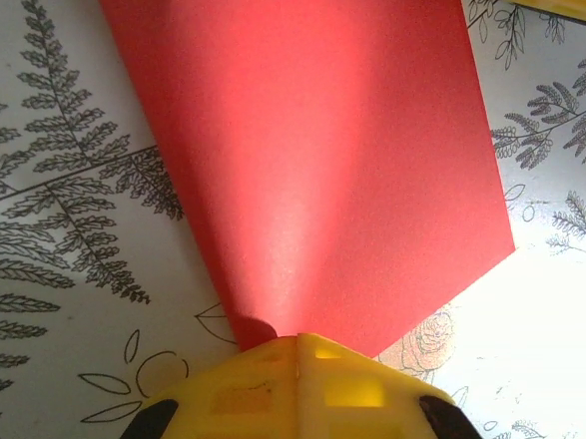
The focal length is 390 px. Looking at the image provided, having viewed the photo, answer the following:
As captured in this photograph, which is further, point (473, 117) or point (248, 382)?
point (473, 117)

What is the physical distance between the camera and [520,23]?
12.3 cm

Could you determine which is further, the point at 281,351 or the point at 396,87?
the point at 396,87

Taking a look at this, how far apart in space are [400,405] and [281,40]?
7.6 cm

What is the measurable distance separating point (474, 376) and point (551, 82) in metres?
0.10

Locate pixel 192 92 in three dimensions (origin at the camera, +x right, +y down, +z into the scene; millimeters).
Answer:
(-20, -26, 78)

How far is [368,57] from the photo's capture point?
0.10 metres

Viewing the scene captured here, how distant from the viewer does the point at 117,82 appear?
0.07 m

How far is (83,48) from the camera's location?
0.228 feet

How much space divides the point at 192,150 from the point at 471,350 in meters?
0.11

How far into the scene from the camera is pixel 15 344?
0.228 ft

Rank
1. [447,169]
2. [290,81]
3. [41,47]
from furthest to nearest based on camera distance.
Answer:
[447,169] → [290,81] → [41,47]

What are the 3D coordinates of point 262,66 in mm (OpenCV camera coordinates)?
(-7, -33, 84)

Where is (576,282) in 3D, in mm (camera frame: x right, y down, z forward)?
(111, 25, 152)

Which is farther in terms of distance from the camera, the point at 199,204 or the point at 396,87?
the point at 396,87

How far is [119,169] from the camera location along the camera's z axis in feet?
0.24

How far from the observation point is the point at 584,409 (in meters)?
0.16

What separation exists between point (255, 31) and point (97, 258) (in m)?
0.06

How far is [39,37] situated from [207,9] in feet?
0.10

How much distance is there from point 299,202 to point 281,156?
0.01 metres

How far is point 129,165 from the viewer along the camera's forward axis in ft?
0.25

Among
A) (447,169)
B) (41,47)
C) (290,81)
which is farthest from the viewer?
(447,169)

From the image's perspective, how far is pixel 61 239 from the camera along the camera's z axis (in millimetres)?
71
